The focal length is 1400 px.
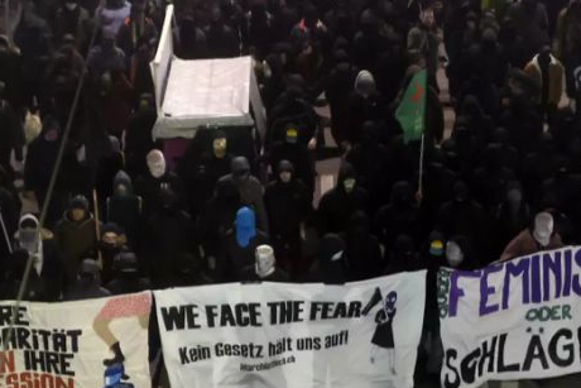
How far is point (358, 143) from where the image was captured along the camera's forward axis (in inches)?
532

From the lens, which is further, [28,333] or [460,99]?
[460,99]

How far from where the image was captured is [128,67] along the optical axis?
15.4 m

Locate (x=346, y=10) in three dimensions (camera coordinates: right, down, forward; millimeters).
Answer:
(642, -2091, 15972)

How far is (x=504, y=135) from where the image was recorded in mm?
12803

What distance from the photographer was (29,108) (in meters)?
15.1

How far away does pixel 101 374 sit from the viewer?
10467mm

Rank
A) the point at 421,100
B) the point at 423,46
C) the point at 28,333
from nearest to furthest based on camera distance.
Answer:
the point at 28,333
the point at 421,100
the point at 423,46

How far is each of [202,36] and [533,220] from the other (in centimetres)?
563

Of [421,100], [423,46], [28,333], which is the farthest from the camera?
[423,46]

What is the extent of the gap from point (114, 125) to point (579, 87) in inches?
189

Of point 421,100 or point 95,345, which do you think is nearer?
point 95,345

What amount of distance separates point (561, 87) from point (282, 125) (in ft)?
10.9

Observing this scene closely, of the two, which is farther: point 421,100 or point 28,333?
point 421,100

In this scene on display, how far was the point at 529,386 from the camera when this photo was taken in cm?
1120

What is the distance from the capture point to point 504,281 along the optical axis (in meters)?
10.6

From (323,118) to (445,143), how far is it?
3.73 metres

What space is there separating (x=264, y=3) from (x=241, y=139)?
11.1ft

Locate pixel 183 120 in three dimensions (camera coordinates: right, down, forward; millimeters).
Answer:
(-1014, -697, 13376)

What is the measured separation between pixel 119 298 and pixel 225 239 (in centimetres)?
146

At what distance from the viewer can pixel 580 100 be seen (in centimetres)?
1426

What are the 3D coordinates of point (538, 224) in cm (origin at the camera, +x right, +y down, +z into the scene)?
(195, 24, 1092)

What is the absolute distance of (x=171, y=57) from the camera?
49.6 ft
